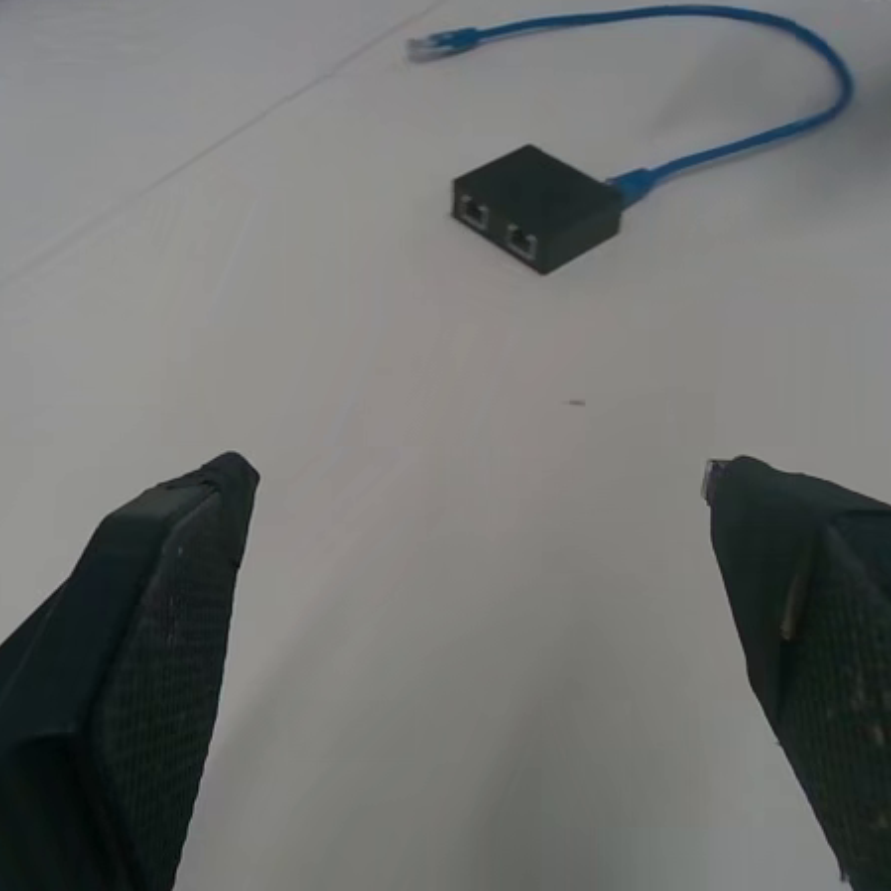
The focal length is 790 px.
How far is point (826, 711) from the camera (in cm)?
7.2
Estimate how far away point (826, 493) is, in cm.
7.9
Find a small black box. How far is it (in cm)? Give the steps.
Position in the image: (526, 201)
Endpoints: (468, 173), (600, 242)
Size in the image = sqrt((600 - 468)**2 + (242 - 173)**2) = 149 px
Real size ~ 6.0 cm
Depth = focal length * real size / size in the image = 790 * 6.0 / 149 = 31.8 cm
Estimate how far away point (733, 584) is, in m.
0.10
